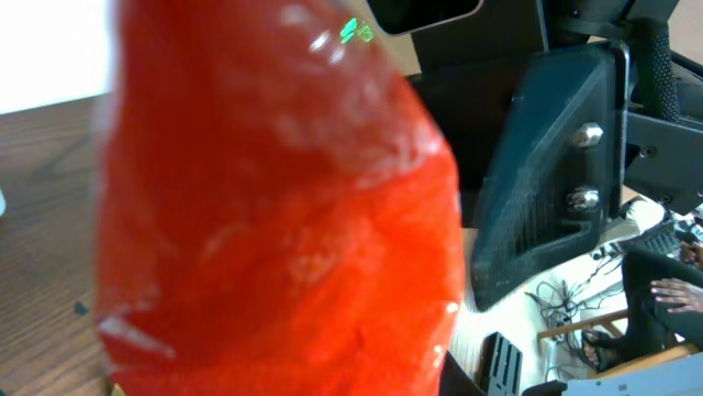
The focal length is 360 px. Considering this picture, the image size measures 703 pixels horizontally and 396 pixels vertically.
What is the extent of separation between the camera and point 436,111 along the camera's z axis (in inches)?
5.67

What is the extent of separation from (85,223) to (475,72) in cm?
46.8

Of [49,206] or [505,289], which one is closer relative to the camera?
[505,289]

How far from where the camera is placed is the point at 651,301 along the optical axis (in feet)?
4.649

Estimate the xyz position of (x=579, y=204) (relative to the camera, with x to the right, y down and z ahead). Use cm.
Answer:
(7.1, 0.2, 11.2)

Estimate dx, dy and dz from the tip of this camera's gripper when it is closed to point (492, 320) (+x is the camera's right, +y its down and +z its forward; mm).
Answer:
(269, 202, 591)

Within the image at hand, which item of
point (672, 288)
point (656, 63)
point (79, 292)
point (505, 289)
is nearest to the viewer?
point (505, 289)

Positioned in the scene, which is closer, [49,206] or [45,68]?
[49,206]

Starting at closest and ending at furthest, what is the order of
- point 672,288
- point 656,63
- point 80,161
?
point 656,63 < point 80,161 < point 672,288

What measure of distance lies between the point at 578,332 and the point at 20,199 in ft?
7.535

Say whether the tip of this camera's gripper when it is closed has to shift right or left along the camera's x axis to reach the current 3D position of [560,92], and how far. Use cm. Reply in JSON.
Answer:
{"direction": "right", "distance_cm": 6.0}

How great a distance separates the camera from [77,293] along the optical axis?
0.370m

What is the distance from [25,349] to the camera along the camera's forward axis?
32.3cm

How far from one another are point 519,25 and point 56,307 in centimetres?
45.6

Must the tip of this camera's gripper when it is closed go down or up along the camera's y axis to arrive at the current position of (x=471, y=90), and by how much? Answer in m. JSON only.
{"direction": "up", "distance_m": 0.074}

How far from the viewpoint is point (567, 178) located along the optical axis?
0.358 ft

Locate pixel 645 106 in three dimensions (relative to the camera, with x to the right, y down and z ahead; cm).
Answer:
(14.6, -4.6, 17.7)

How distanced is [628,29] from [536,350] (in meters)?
2.173

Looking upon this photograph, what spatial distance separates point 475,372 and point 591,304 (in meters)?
2.213

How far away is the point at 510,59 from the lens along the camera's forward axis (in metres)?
0.130

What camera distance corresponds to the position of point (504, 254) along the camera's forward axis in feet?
0.290

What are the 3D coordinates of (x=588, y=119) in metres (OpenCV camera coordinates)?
(0.070, -0.024, 0.105)

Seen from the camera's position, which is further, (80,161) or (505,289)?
(80,161)

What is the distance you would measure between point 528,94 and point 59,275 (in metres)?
0.463

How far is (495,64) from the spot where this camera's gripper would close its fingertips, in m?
0.103

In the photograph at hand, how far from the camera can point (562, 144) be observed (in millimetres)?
101

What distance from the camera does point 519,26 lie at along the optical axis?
129mm
